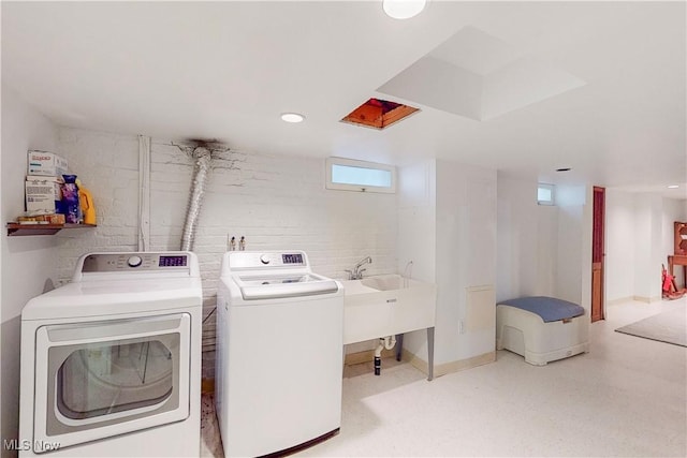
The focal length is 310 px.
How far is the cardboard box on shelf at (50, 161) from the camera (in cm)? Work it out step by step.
Opposite edges: (27, 162), (67, 164)
Physical size ≈ 22.6 cm
Apparent size = √((67 − 27)² + (164 − 162)²) = 40 px
Distance = focal length × physical size ÷ apparent size = 310 × 22.6 ÷ 40 = 175.2 cm
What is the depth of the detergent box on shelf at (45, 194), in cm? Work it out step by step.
Opposite edges: (42, 175), (42, 214)
Physical size ≈ 20.9 cm
Apparent size = 214 − 175 = 39 px
Distance = focal length × physical size ÷ apparent size = 310 × 20.9 ÷ 39 = 166.1 cm
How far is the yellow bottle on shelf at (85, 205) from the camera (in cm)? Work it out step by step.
Opposite edges: (79, 179), (87, 224)
Physical size ≈ 29.6 cm
Apparent size = √((87 − 79)² + (224 − 179)²) = 46 px
Distance = focal length × physical size ÷ apparent size = 310 × 29.6 ÷ 46 = 199.5 cm
